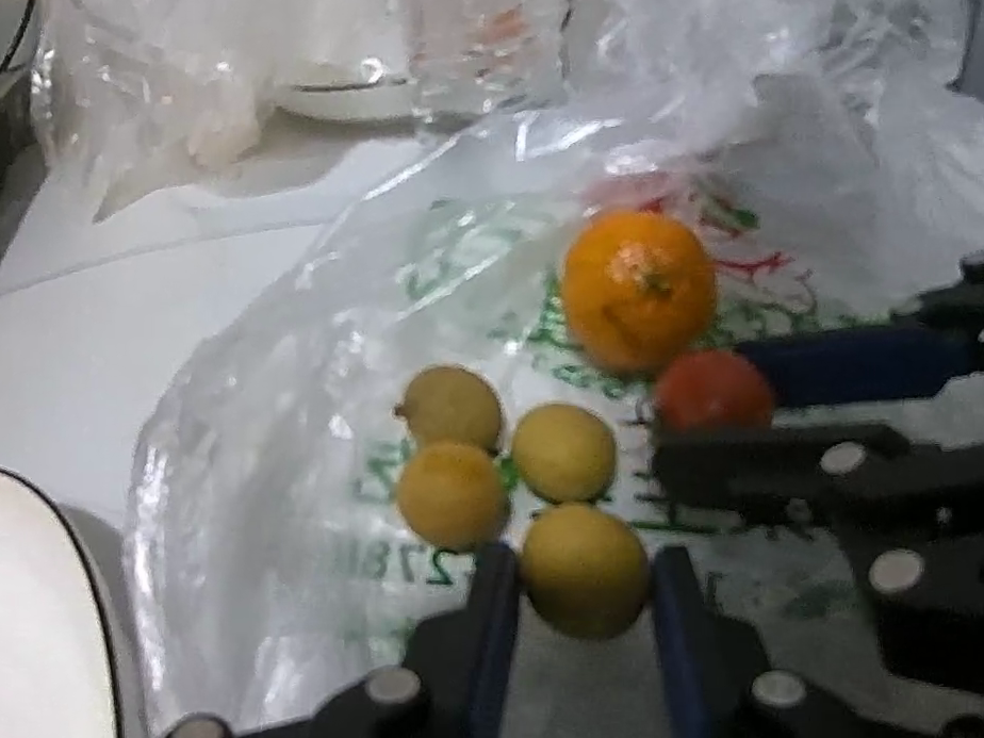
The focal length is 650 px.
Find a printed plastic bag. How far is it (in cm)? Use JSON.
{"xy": [289, 409], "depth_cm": 15.2}
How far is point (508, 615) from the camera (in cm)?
10.3
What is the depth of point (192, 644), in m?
0.10
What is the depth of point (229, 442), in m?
0.13
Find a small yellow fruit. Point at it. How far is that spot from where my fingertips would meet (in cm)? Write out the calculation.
Where the fingertips would meet: at (578, 574), depth ≈ 13.1 cm
Small yellow fruit: at (587, 601), depth ≈ 11.2 cm
Forward = object depth - fingertip depth = 11.2 - 13.1 = -1.9 cm
Right of the fingertips ≈ 0.2 cm
Down from the fingertips ≈ 0.0 cm
Straight-line distance = √(forward² + right² + down²) = √((-1.9)² + 0.2² + 0.0²) = 1.9 cm
